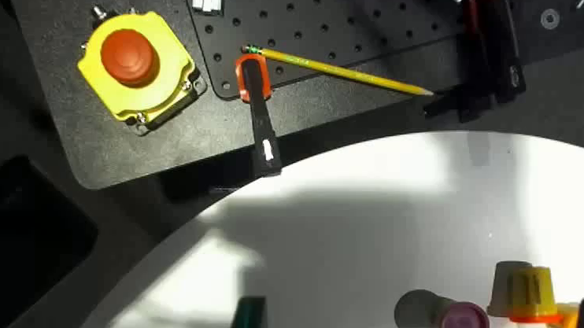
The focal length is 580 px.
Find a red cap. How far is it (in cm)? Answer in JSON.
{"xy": [127, 51], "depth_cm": 49.0}
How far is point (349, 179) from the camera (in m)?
0.60
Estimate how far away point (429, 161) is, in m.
0.60
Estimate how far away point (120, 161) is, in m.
0.54
